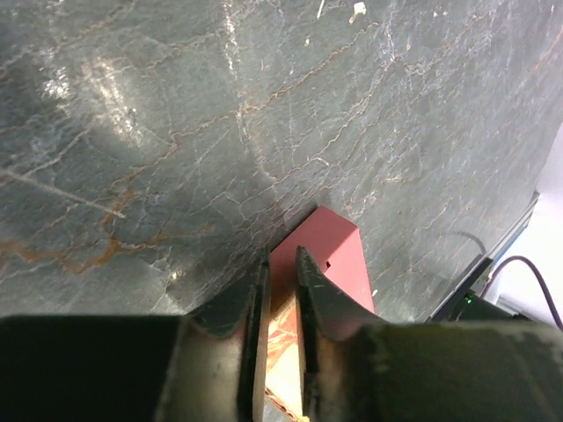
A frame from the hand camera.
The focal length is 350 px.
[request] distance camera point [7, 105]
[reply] 7.9 cm
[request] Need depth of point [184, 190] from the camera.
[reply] 12.0 cm
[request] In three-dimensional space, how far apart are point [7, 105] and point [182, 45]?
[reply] 4.7 cm
